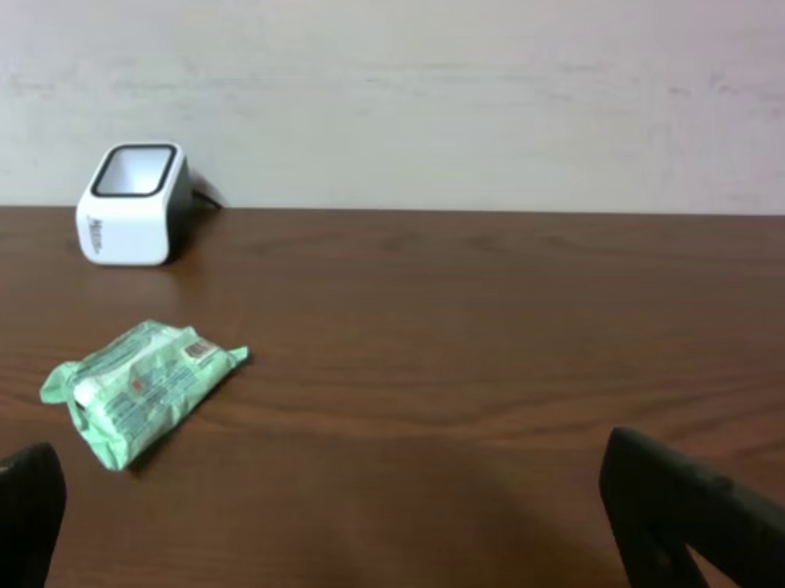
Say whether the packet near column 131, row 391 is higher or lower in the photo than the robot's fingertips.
Higher.
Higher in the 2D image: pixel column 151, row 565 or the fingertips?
The fingertips.
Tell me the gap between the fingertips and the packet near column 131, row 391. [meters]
Around 0.238m.
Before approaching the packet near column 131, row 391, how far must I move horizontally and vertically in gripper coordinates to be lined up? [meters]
Left 0.110m, down 0.108m.
